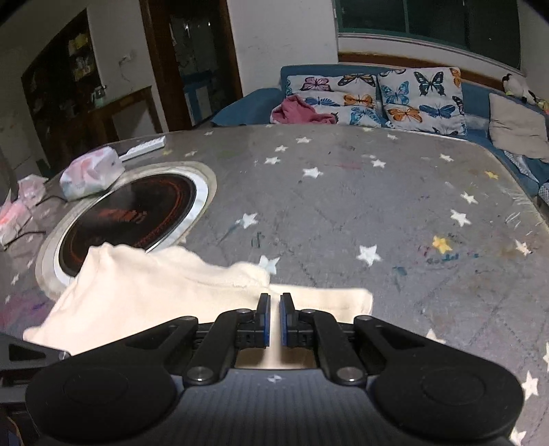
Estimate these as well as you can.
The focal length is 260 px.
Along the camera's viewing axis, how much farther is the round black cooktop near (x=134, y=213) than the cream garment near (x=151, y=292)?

It's 147 mm deeper.

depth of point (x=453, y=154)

Approximately 339 mm.

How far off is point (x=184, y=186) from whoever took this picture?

It's 351 mm away.

